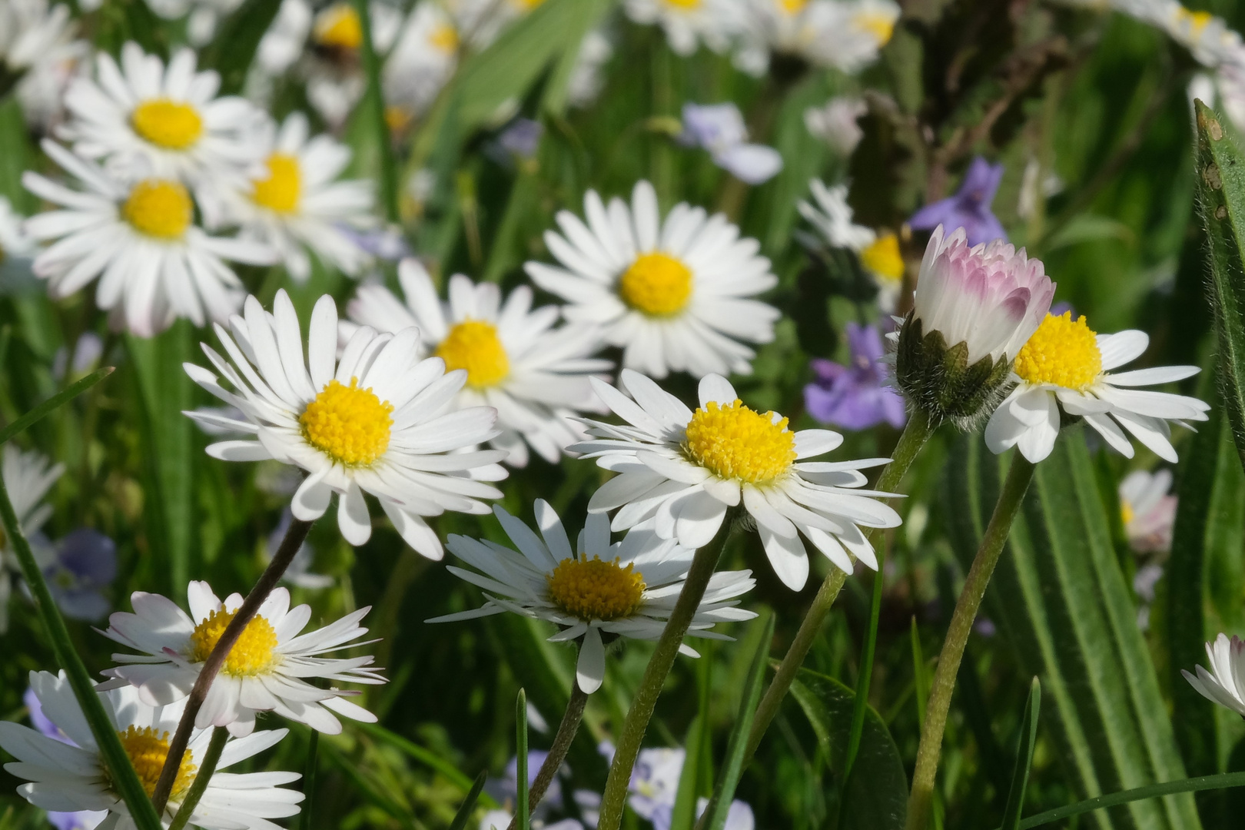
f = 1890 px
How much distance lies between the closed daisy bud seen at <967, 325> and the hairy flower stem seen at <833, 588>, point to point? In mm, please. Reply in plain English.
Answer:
Straight-line distance, the closed daisy bud seen at <967, 325> to the hairy flower stem seen at <833, 588>: 21 mm.
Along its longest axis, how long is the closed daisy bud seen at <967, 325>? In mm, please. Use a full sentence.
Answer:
The physical length of the closed daisy bud seen at <967, 325> comes to roughly 13 mm.
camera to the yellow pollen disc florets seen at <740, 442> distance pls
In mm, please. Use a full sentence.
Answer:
The camera sees the yellow pollen disc florets seen at <740, 442> at a depth of 131 mm.
